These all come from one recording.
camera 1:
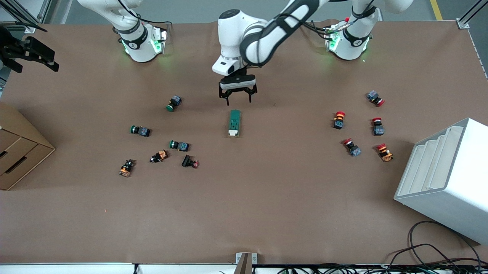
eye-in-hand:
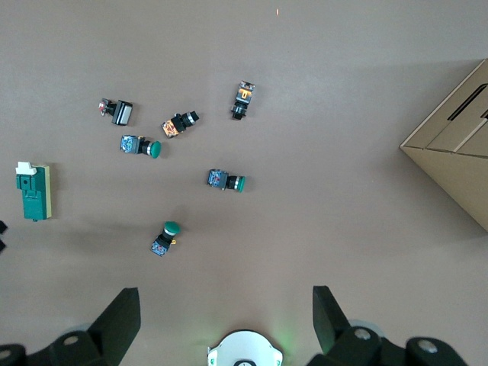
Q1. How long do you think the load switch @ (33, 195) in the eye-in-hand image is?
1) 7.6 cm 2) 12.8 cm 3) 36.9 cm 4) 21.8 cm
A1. 2)

